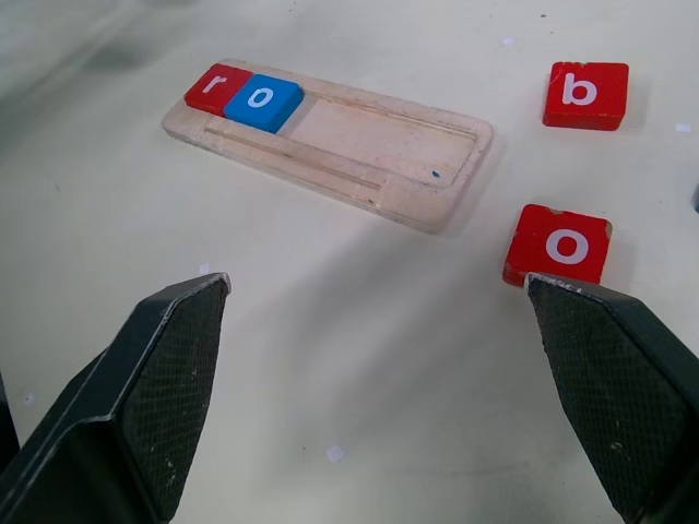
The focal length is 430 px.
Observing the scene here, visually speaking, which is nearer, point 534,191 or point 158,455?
point 158,455

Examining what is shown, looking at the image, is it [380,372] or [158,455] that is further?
[380,372]

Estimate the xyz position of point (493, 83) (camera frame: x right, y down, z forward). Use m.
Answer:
(0.068, -0.081, 0.194)

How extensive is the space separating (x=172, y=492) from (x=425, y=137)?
0.541ft

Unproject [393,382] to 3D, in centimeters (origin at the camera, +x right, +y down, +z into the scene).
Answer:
(1.7, 4.1, 14.4)

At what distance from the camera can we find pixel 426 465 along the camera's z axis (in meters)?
0.130

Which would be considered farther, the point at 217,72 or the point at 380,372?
the point at 217,72

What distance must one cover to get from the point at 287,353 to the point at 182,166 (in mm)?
125

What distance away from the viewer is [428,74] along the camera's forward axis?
208 millimetres

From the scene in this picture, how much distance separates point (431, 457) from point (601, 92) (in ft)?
0.509

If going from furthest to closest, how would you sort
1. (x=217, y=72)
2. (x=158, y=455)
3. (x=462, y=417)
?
(x=217, y=72)
(x=462, y=417)
(x=158, y=455)

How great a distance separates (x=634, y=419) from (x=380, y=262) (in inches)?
4.27

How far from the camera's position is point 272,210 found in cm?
19.6

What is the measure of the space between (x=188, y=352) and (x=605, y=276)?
5.15 inches

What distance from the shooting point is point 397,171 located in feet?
0.607

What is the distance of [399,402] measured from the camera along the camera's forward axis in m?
0.141

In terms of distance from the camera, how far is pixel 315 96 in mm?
223

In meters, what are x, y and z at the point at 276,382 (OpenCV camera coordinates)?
(-0.024, 0.044, 0.155)

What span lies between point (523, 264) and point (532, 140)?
6.1 cm

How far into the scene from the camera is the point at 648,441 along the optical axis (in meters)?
0.064

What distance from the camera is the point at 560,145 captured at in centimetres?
16.9

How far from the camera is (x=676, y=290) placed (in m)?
0.132

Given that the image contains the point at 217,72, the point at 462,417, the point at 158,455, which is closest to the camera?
the point at 158,455
